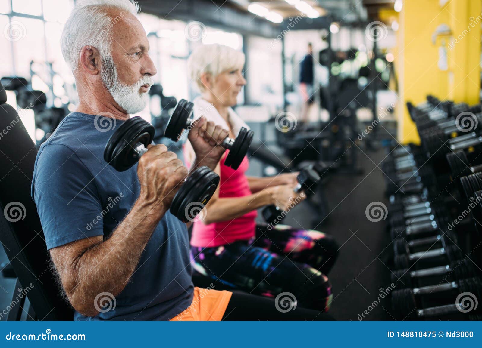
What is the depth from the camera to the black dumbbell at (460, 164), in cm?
148.2
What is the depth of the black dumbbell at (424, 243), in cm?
221.1
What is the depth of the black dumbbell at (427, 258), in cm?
207.4
